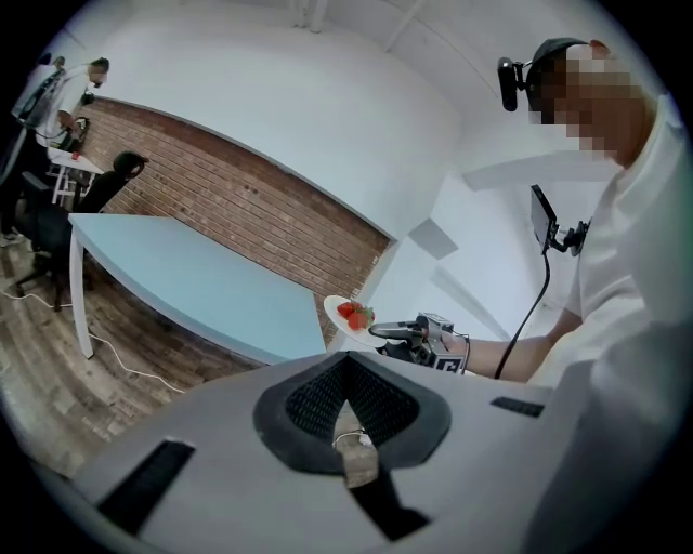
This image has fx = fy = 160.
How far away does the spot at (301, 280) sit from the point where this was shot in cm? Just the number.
119

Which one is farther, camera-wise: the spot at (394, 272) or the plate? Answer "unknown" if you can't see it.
spot at (394, 272)

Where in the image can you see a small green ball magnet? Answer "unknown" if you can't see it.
unknown

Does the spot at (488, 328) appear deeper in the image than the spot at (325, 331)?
Yes.

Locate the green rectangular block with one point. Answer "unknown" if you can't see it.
unknown

